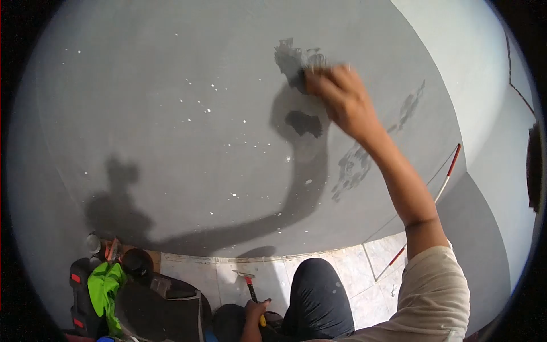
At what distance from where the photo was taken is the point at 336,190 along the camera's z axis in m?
0.543

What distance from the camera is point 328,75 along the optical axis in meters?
0.224

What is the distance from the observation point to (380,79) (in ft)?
0.969

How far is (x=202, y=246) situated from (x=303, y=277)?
1.479 ft

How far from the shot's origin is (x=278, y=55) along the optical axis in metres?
0.242

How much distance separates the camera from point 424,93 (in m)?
0.318

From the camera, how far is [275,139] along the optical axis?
36.2 centimetres

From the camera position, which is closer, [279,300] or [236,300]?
[236,300]

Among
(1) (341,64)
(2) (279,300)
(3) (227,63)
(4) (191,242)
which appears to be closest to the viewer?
(1) (341,64)

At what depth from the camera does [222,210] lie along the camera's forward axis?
509 millimetres

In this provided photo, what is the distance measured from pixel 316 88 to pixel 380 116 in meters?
0.229

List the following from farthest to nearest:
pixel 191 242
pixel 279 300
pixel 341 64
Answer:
pixel 279 300
pixel 191 242
pixel 341 64

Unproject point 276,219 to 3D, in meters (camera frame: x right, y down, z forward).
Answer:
(0.010, 0.179, 0.597)

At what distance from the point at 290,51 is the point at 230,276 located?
0.918 metres

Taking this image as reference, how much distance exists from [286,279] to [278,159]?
0.767m

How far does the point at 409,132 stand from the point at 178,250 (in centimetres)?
103.2

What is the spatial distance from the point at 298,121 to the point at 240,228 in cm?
44.7

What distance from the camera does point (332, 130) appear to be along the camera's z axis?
0.371 meters

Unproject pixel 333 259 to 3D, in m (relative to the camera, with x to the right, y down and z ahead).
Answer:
(0.410, 0.624, 1.023)

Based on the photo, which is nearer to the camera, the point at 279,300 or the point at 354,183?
the point at 354,183

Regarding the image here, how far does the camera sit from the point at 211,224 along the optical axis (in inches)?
21.66

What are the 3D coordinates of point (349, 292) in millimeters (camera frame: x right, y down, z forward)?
(502, 819, 851)

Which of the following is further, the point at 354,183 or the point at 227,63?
the point at 354,183
